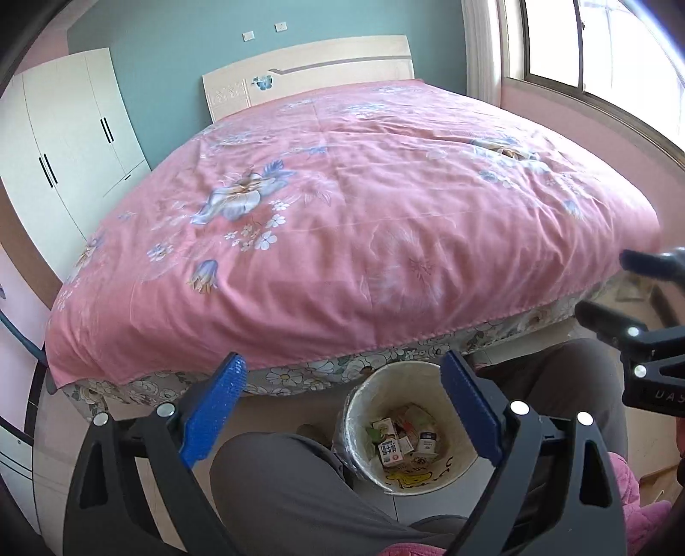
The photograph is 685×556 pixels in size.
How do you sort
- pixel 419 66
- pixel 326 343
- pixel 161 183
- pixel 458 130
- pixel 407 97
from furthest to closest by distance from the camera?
pixel 419 66 > pixel 407 97 > pixel 161 183 > pixel 458 130 > pixel 326 343

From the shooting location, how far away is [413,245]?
12.57 inches

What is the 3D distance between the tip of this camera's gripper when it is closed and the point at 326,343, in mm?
224

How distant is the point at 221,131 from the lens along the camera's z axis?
4.065 ft

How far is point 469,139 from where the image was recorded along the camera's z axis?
1.740 ft

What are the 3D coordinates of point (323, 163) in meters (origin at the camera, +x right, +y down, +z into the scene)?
(-0.048, -0.257, 0.515)

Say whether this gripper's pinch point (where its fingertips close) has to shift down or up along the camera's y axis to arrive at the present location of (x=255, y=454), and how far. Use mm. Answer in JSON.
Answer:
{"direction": "down", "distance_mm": 163}

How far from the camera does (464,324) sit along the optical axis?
1.228 ft

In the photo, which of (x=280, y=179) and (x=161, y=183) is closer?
(x=280, y=179)

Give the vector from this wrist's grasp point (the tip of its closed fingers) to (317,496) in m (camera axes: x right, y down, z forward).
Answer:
(-0.029, 0.191, 0.080)

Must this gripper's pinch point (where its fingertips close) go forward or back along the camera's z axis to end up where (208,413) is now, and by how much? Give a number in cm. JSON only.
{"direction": "back", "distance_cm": 5.5}

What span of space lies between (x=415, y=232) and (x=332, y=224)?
108mm

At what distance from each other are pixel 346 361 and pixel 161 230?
45.7 cm

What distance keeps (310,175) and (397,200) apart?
8.14 inches

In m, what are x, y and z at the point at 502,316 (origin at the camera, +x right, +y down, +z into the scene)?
(0.260, 0.054, 0.377)

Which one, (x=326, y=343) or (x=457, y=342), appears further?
(x=457, y=342)

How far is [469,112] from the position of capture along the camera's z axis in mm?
774

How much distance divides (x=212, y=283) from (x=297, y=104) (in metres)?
1.509

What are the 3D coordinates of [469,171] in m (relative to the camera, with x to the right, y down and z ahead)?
(0.219, -0.199, 0.397)

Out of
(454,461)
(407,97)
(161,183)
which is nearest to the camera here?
(454,461)

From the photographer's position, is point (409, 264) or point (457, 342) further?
point (457, 342)

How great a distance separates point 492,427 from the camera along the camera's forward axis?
6.2 cm

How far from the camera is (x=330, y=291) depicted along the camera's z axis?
316 millimetres

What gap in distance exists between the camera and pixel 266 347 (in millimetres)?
338

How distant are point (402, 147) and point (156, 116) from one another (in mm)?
2538

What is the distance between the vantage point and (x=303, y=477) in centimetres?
23.5

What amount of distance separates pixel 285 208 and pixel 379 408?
18.83 inches
